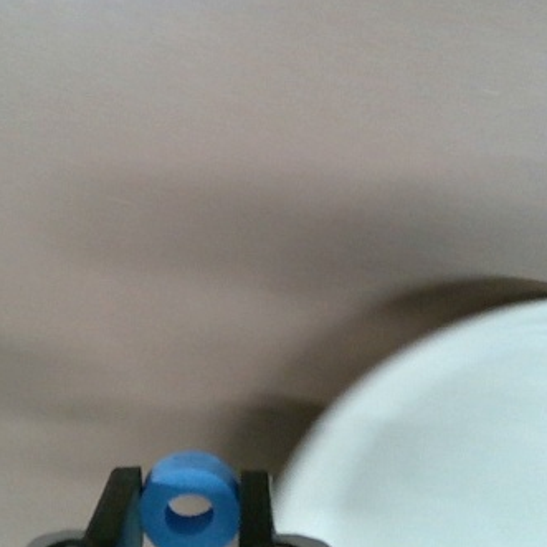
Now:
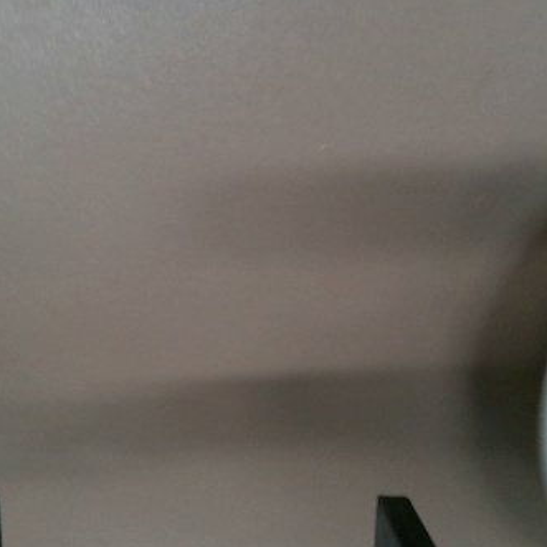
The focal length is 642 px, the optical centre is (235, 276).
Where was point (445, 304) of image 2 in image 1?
[202, 392]
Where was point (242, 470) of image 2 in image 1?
out of view
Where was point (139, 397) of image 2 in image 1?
out of view
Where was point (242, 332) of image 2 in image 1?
out of view
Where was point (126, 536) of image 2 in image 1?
out of view
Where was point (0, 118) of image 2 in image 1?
out of view
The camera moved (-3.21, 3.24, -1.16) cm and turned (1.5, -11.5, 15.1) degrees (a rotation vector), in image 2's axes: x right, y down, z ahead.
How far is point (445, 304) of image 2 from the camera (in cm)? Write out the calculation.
In image 1: (202, 392)
Lens distortion: small
With the camera's turn undone = (202, 392) rotated by (-1.5, 11.5, -15.1) degrees = (365, 399)
Disparity in y = 399 − 304 = 95 px
Pixels from centre = 399 − 276 = 123 px
Depth = (focal length × move down − pixels from centre × move ahead) ÷ disparity = (642 × 3.24 − 123 × (-1.16)) ÷ 95 = (2080.08 − (-142.68)) ÷ 95 = 2222.76 ÷ 95 = 23.4 cm
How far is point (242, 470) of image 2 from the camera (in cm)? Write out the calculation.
In image 1: out of view, so can't triangulate
Estimated depth ≈ 26.1 cm
